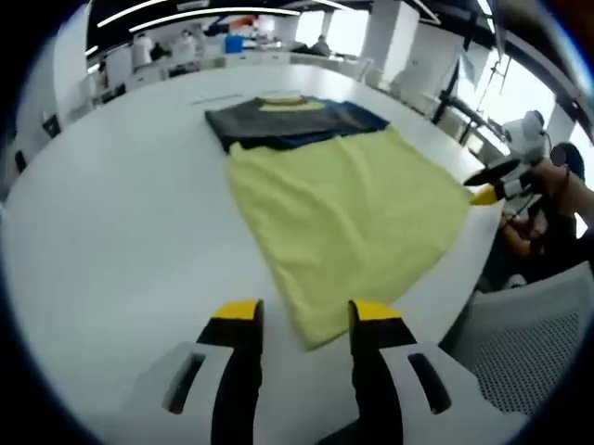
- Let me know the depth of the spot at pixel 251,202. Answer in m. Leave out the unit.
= 0.179
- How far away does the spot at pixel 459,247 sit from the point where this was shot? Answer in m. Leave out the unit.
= 0.186
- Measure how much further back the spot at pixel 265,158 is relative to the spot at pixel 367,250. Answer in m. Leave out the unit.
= 0.058
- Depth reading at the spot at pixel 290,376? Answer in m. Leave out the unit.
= 0.095
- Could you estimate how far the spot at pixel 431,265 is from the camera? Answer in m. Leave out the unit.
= 0.165
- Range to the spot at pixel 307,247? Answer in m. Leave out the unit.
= 0.159
